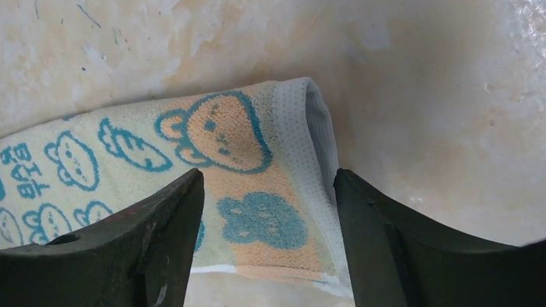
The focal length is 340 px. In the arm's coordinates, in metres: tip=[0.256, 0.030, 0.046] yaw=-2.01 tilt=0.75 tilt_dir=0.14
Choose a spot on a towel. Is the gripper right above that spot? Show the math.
Towel: at (49, 178)
Spot straight below the gripper: (283, 165)
Offset right in the image ≈ -0.228 m
Offset up in the image ≈ -0.058 m
Image right, in the arm's axes = (cos(yaw), sin(yaw)) = (cos(-2.01), sin(-2.01)) = (-0.425, -0.905)
Image up, in the arm's axes = (-sin(yaw), cos(yaw)) = (0.905, -0.425)
Move = offset right · image right + offset up · image up = -0.228 · (-0.425, -0.905) + (-0.058) · (0.905, -0.425) = (0.044, 0.231) m
Goal = tip + move = (0.256, 0.030) + (0.044, 0.231) = (0.300, 0.261) m
Distance to move = √(0.044² + 0.231²) = 0.235 m
Lined up (within 0.02 m)? 0.235 ≥ 0.02, so no
